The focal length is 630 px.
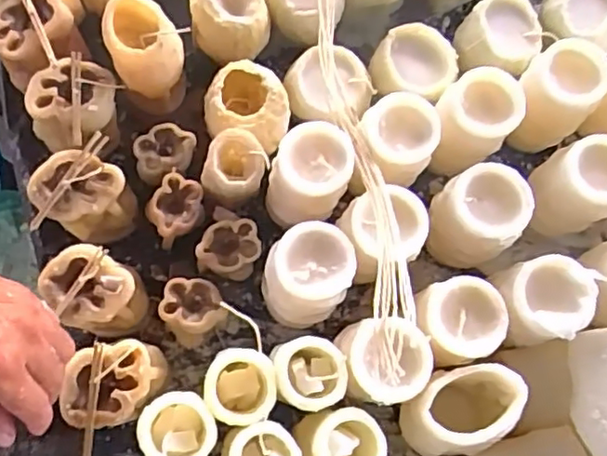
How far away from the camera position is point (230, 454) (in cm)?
42.7

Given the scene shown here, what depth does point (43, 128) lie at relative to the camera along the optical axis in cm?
52.2

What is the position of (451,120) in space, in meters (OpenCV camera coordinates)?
(0.119, -0.087, 0.516)

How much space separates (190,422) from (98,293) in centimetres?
11.8

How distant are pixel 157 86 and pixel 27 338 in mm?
255

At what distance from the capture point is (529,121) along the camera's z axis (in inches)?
21.14

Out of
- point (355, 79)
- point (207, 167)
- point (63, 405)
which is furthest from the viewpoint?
point (355, 79)

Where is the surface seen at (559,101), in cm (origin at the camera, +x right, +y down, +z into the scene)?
(20.6, -10.2, 52.0)

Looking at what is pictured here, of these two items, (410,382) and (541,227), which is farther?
(541,227)

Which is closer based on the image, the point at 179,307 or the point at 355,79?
the point at 179,307

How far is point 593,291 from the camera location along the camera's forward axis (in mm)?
475

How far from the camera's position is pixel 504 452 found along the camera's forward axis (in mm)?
492

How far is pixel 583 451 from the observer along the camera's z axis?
481mm

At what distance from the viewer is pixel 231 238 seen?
1.699 feet

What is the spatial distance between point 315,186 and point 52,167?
20.8 cm

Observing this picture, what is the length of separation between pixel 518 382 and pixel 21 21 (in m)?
0.483

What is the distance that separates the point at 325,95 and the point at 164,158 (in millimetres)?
152

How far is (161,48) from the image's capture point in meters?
0.505

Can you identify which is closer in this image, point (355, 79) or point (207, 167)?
point (207, 167)

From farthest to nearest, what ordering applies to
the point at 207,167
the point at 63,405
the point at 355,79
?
the point at 355,79 → the point at 207,167 → the point at 63,405

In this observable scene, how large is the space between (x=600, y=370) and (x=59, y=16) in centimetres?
51.2

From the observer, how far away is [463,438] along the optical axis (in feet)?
1.469

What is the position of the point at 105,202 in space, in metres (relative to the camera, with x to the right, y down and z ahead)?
(-0.156, -0.020, 0.488)
